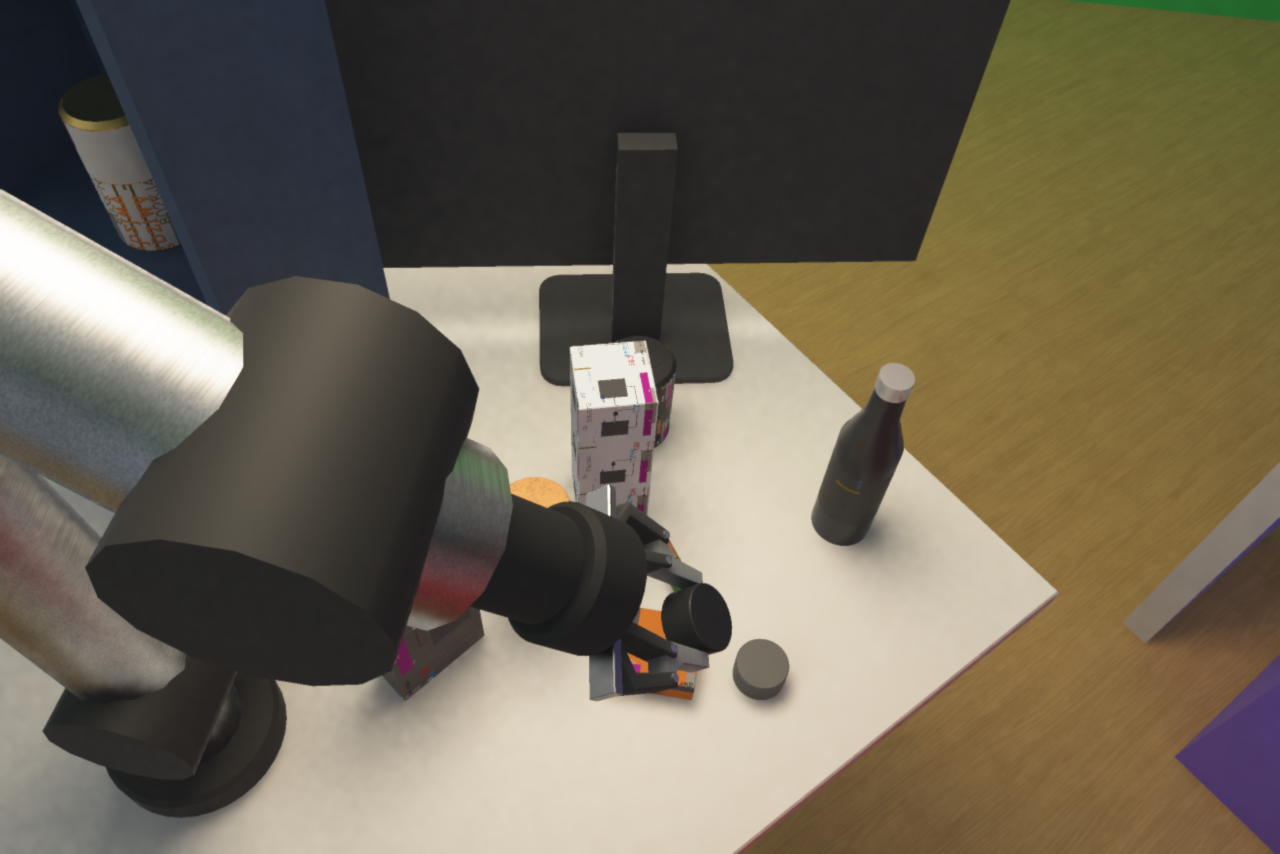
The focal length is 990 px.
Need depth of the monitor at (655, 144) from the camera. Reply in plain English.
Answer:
Looks like 92.8 cm.
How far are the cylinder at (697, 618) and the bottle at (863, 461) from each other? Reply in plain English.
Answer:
That's roughly 40.4 cm.
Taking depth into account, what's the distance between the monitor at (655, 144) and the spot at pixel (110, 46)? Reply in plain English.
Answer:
I'd say 50.0 cm.
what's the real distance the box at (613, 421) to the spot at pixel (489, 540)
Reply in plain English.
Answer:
Estimated: 46.9 cm.
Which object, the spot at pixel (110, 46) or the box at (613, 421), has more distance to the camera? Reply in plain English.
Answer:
The box at (613, 421) is farther.
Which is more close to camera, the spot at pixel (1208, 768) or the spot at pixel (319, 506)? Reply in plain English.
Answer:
It looks like the spot at pixel (319, 506) is nearer.
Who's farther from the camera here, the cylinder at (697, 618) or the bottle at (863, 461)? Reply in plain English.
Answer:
The bottle lies farther out.
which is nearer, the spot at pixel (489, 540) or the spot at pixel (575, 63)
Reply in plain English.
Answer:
It looks like the spot at pixel (489, 540) is nearer.
